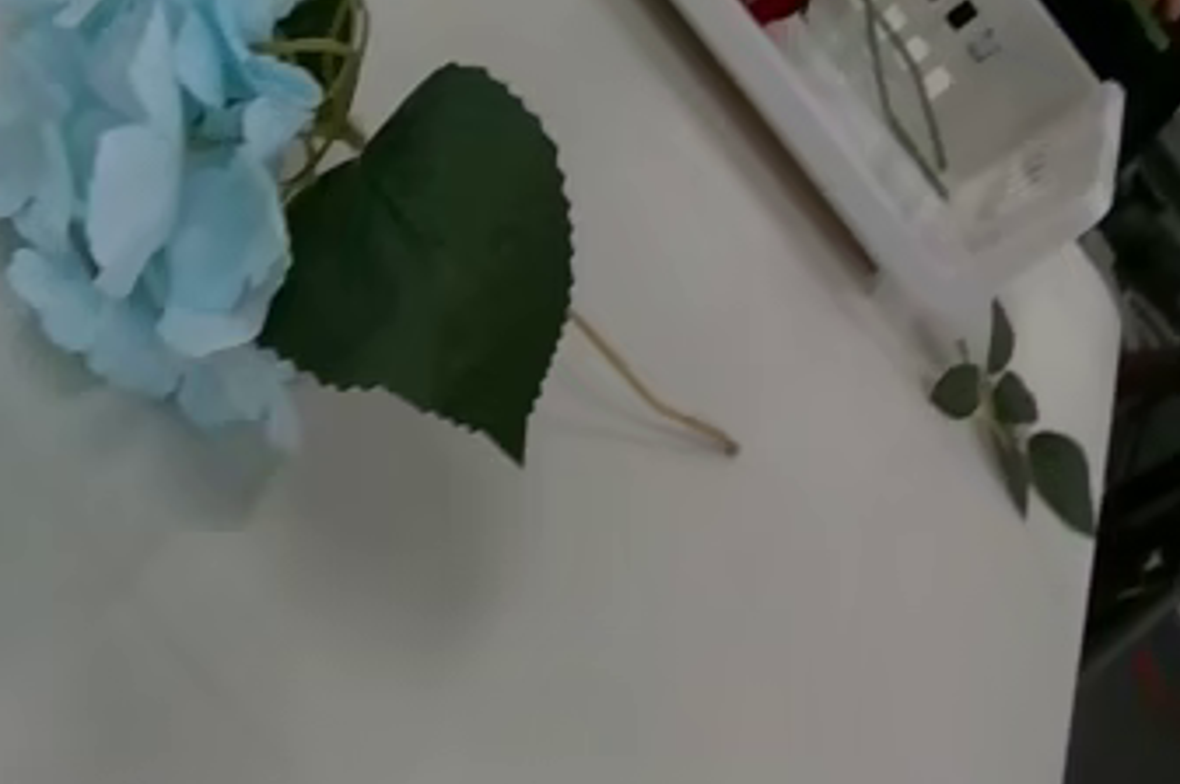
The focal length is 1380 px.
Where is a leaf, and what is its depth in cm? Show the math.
Pixel: (449, 257)
Edges: (296, 201), (570, 288)
Size in pixels = sqrt((570 - 296)^2 + (288 - 201)^2) = 287 px
True size ≈ 6.7 cm
Depth = focal length * true size / size in pixels = 1380 * 6.7 / 287 = 32.2 cm
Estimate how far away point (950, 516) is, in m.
0.639
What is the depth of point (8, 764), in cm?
26.2
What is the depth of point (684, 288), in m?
0.564
